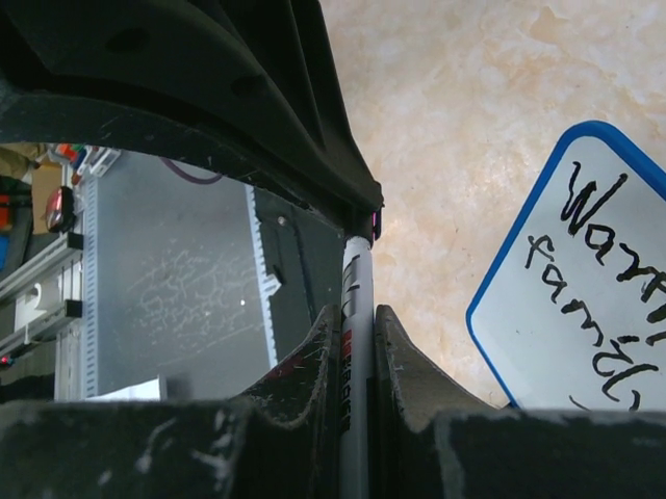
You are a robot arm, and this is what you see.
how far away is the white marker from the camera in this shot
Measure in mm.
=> 125 millimeters
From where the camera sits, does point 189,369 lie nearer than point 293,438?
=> no
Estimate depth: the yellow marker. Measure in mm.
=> This image doesn't seem to have a yellow marker in it.
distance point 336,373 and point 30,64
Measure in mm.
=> 78 millimeters
